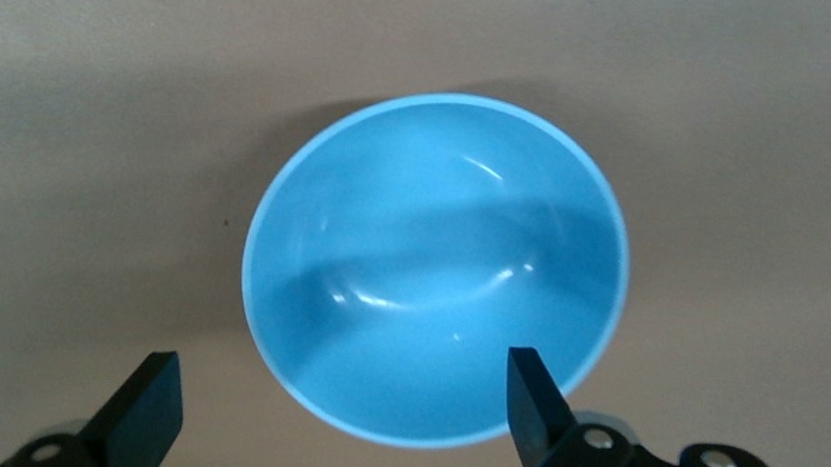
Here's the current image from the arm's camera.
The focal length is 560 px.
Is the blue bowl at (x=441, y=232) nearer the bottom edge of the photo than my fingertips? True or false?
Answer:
False
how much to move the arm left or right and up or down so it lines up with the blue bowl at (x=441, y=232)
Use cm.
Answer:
Right by 3.6 cm, up by 2.2 cm
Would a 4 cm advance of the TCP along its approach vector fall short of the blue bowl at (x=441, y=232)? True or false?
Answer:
True
